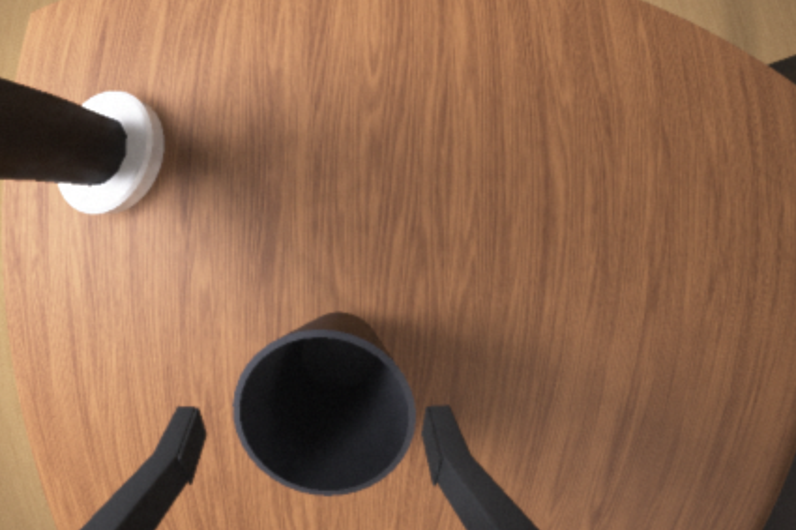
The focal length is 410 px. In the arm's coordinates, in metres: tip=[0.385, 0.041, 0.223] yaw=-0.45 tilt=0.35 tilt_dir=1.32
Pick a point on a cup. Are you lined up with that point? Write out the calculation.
Cup: at (324, 407)
Where the gripper would land: (337, 337)
Offset right in the picture ≈ -0.005 m
Offset up in the picture ≈ -0.037 m
Picture right, in the arm's axes = (cos(yaw), sin(yaw)) = (cos(-0.45), sin(-0.45)) = (0.900, -0.435)
Picture up, in the arm's axes = (-sin(yaw), cos(yaw)) = (0.435, 0.900)
Move = offset right × picture right + offset up × picture up = -0.005 × (0.900, -0.435) + (-0.037) × (0.435, 0.900) = (-0.021, -0.031) m
Target = tip + move = (0.385, 0.041) + (-0.021, -0.031) = (0.364, 0.010) m
Distance to move = √((-0.021)² + (-0.031)²) = 0.037 m
Lined up (within 0.02 m)? 0.037 ≥ 0.02, so no
